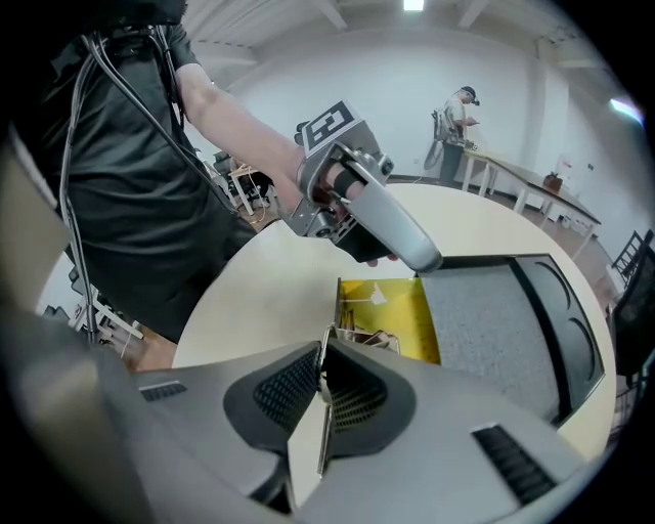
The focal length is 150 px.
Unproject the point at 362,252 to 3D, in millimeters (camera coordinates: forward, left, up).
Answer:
(176, -41, 13)

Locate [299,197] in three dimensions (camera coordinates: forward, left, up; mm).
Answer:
(167, 32, 76)

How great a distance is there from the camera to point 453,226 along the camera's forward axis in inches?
11.83

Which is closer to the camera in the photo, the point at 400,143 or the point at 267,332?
the point at 267,332

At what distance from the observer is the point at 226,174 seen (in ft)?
6.943

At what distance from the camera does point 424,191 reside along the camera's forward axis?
0.437 metres

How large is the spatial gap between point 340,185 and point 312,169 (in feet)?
0.092

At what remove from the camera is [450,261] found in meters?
0.145

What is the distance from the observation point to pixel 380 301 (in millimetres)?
202

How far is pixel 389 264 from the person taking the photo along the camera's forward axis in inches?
10.13

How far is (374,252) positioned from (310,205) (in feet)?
0.279

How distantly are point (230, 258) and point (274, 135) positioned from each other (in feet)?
0.965

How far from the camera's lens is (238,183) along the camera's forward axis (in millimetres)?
2059

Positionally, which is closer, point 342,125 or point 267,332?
point 342,125

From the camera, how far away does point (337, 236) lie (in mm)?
187

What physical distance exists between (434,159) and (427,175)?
472 mm

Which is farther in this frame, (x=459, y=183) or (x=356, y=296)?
(x=459, y=183)

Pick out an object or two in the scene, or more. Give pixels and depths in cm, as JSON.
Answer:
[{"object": "yellow tray", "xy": [394, 313], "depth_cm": 18.9}]
